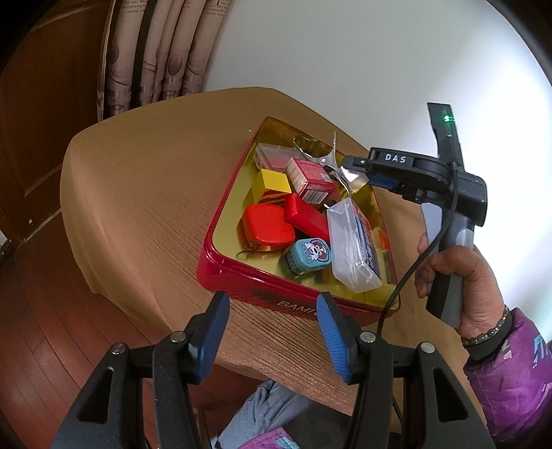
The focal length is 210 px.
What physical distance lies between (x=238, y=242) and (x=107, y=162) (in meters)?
0.198

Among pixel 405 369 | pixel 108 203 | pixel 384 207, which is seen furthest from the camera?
pixel 384 207

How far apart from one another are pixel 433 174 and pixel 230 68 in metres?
0.801

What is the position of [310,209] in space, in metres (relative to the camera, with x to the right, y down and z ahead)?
(0.042, -0.030, 0.226)

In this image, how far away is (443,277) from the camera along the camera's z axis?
0.452 feet

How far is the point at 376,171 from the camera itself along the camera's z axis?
16.8 centimetres

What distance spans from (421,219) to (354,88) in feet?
1.318

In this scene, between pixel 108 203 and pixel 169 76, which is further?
pixel 169 76

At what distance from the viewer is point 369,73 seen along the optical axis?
40.2cm

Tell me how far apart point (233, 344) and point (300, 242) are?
0.359 feet

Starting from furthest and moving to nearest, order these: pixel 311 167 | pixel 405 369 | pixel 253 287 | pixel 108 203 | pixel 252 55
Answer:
pixel 252 55, pixel 311 167, pixel 108 203, pixel 253 287, pixel 405 369

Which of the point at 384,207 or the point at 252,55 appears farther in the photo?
the point at 252,55

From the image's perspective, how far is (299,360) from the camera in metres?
0.164

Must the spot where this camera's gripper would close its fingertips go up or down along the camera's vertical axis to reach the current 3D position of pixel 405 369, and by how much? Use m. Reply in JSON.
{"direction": "down", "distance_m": 0.018}

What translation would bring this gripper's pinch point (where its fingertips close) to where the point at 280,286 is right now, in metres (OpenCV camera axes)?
(0.006, -0.002, 0.007)

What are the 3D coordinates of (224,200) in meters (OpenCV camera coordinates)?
(-0.035, -0.028, 0.154)

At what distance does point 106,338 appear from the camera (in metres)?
0.487

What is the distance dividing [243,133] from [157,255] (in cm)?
25.2

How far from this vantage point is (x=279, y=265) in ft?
0.676

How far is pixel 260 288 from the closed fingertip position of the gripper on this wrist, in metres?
0.015

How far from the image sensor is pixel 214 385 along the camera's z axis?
571mm

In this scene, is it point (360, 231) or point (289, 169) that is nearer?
point (360, 231)

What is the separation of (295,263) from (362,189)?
18.0 cm

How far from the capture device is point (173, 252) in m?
0.177

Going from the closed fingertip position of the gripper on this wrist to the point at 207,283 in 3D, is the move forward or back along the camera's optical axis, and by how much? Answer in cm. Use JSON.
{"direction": "forward", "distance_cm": 2.3}

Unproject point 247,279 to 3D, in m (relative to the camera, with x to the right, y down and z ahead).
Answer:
(-0.016, 0.028, 0.136)

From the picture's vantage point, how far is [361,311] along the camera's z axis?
0.520 feet
